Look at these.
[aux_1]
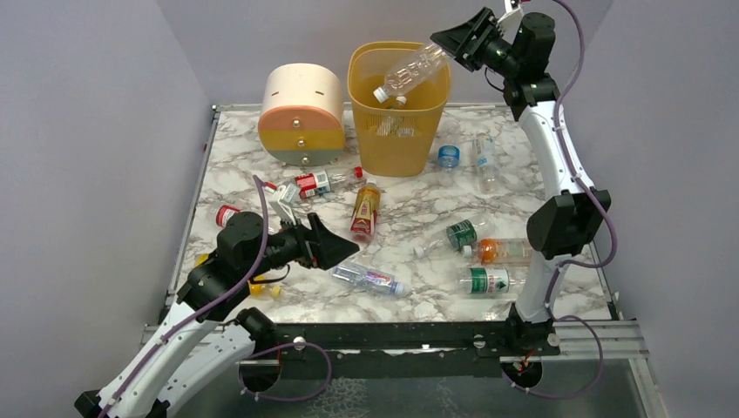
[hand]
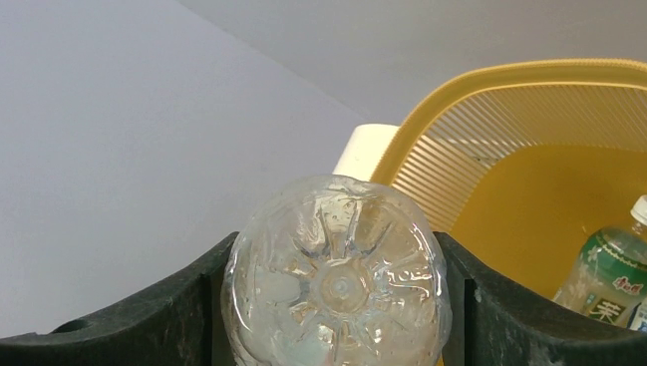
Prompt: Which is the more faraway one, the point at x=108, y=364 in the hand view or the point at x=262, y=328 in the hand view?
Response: the point at x=262, y=328 in the hand view

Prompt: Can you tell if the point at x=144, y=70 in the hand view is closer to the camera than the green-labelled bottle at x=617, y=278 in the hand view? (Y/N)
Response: N

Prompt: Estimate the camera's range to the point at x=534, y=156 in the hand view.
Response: around 378 mm

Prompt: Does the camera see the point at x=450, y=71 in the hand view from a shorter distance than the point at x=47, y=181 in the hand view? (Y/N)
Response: Y

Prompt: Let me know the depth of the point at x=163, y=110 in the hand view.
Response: around 776 mm

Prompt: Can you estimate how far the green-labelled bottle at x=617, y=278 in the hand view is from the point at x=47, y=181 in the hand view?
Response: around 785 mm

